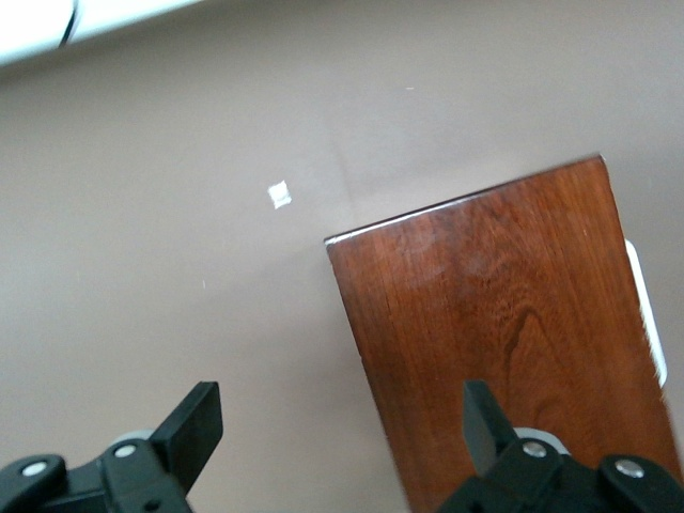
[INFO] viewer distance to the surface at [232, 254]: 584 mm
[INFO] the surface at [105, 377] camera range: 605 mm
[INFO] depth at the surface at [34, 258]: 592 mm
